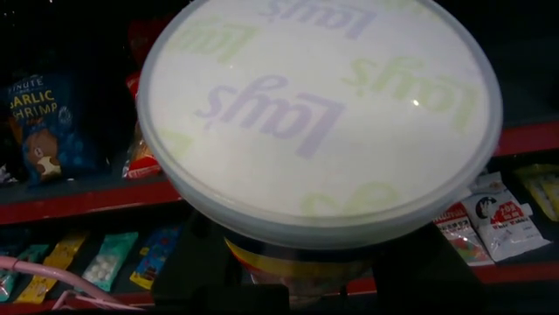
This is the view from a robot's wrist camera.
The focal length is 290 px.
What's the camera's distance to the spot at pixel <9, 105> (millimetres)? The camera is 603mm from the spot at pixel <9, 105>.
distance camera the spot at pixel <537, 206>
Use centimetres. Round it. Looks like 75cm.
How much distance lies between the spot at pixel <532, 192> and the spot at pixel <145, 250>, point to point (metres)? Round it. Around 1.14m, point to point.
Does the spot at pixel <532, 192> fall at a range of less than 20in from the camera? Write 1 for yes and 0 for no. 0
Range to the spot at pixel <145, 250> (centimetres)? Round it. Around 90cm.
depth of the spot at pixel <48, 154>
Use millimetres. Estimated at 591mm.
